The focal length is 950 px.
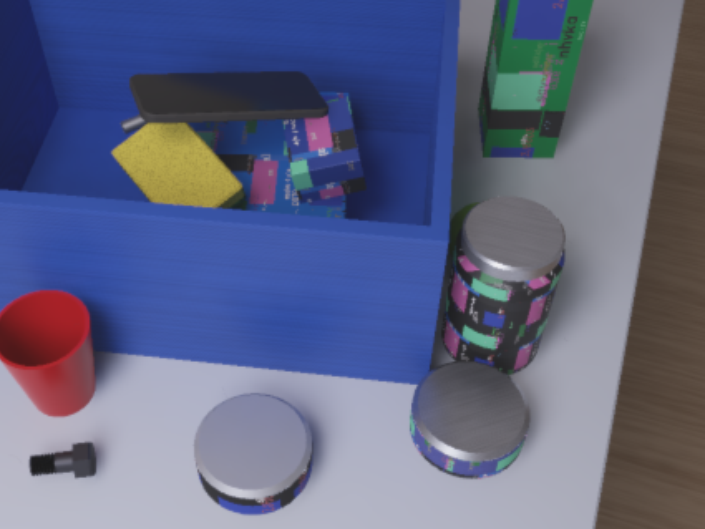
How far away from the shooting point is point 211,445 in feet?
2.186

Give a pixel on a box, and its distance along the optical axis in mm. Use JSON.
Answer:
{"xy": [324, 155], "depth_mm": 746}

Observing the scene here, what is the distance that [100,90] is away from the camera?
92.5cm

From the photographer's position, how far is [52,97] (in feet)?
3.039

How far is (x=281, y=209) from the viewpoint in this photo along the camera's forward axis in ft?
2.543

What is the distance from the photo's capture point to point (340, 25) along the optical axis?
2.762 ft

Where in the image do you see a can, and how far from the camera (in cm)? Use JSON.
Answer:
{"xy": [252, 453], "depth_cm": 66.3}

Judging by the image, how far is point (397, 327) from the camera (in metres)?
0.692

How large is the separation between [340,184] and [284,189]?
0.176 feet

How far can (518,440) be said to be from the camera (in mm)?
679

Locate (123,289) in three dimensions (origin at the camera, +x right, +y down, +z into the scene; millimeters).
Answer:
(-170, 18, 691)

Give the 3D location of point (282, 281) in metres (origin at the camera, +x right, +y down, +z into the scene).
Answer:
(-0.049, 0.012, 0.664)

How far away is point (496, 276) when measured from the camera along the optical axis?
2.170 feet
